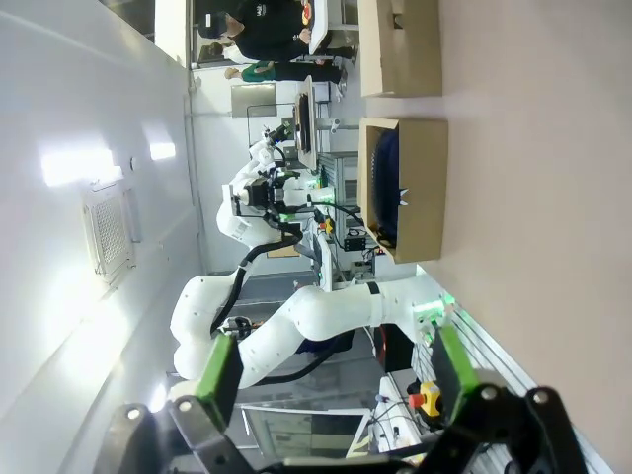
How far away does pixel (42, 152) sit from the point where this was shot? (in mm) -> About 1740 millimetres.
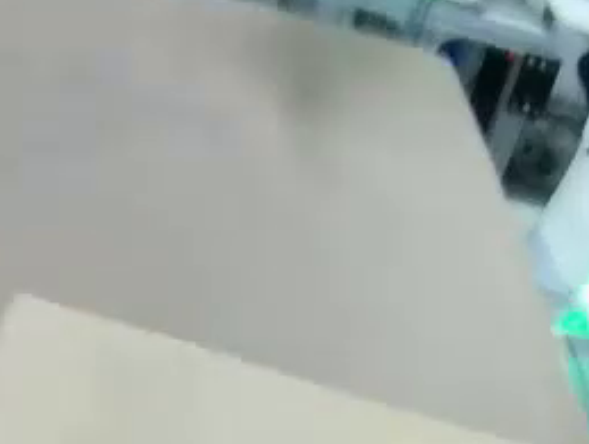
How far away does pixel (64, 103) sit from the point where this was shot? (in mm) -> About 577 millimetres.
